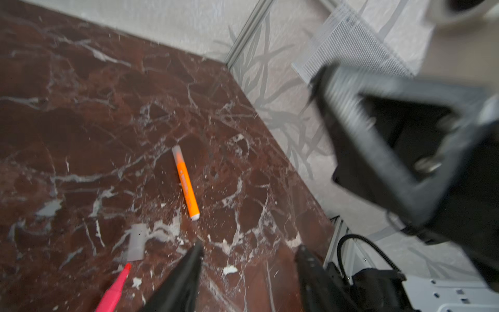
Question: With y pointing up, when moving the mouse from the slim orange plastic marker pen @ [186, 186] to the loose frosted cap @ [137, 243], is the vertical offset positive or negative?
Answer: negative

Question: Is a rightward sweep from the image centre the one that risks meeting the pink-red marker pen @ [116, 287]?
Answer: no

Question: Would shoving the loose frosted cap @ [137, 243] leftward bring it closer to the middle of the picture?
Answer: no

